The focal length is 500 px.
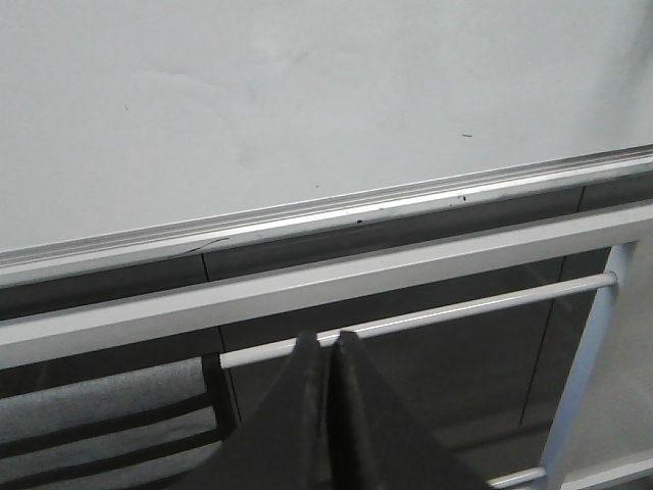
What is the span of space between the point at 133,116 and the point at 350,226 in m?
0.13

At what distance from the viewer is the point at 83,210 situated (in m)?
0.25

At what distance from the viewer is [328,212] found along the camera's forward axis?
28.0 centimetres

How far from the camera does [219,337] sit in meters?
0.33

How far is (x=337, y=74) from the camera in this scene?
9.47 inches

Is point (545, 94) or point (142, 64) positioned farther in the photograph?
point (545, 94)

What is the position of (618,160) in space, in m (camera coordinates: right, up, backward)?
(0.177, 0.039, -0.309)

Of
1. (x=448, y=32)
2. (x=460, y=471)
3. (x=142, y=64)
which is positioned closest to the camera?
(x=460, y=471)

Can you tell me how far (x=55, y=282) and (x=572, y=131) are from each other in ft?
0.98

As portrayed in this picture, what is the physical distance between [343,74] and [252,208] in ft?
0.28

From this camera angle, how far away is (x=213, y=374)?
33.1 cm

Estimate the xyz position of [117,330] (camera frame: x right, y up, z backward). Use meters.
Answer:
(-0.120, -0.060, -0.290)

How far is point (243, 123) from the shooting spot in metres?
0.24

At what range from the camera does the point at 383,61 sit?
9.54 inches

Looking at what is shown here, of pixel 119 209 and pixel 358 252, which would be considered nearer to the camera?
pixel 119 209

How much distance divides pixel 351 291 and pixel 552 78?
165mm

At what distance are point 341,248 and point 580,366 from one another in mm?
268

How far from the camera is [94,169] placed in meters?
0.24

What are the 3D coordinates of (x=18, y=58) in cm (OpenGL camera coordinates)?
(-12.6, 6.8, -20.8)

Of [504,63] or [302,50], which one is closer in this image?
[302,50]

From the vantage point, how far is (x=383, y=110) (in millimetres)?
256

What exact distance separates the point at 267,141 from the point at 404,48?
80 mm

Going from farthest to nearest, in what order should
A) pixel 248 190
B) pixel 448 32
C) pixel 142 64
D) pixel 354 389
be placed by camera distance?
pixel 248 190 > pixel 448 32 > pixel 142 64 > pixel 354 389
